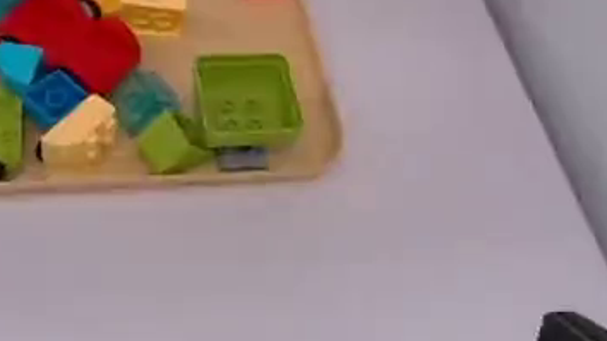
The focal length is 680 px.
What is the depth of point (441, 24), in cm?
56.8
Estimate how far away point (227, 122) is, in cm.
42.5
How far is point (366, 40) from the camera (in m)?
0.544
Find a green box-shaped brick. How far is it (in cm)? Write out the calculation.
Pixel: (249, 101)
Edge pixels: (194, 103), (297, 99)
Size in the image = sqrt((297 - 194)^2 + (103 - 99)^2) = 103 px
Actual size ≈ 6.7 cm
Distance = focal length * actual size / size in the image = 680 * 6.7 / 103 = 44.2 cm
